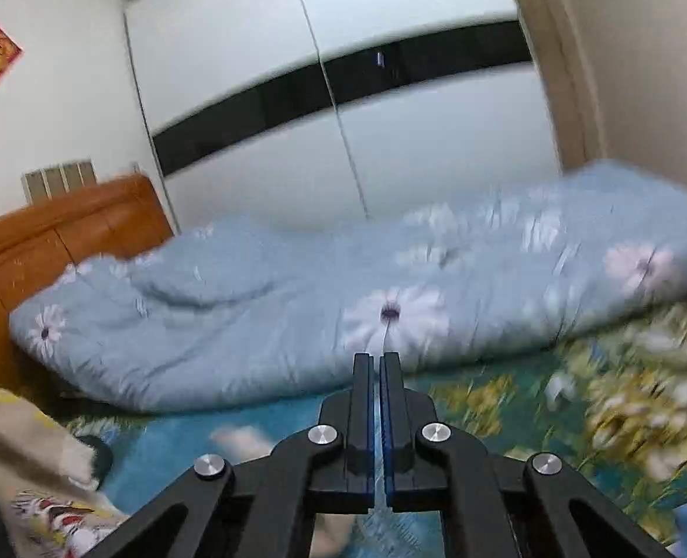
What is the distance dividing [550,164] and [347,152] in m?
1.018

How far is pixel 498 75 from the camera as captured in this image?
139.6cm

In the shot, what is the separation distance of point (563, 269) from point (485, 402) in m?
0.268

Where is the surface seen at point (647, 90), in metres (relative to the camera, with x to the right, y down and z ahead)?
(2.148, -1.350, 1.585)

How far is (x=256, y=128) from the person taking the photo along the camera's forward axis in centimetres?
165.1

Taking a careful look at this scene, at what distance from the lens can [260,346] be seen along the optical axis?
2.233 ft

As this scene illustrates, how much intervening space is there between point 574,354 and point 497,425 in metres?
0.167

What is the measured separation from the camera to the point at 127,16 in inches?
57.38

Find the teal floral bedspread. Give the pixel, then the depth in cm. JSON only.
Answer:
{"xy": [635, 395], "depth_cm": 31.2}

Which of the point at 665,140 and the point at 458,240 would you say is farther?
the point at 665,140

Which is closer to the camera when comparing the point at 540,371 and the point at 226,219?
the point at 540,371

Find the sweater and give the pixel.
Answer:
(38, 471)

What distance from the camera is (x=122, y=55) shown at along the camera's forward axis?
1511mm

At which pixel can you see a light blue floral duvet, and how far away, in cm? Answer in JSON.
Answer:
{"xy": [372, 302], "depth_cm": 65.3}

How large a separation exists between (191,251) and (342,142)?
878mm

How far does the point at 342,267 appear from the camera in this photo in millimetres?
934

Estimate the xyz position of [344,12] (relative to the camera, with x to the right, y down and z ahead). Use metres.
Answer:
(-0.017, -1.280, 1.379)

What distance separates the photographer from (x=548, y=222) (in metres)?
0.743

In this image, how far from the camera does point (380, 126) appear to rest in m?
1.574

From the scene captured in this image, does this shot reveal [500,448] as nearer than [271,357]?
Yes
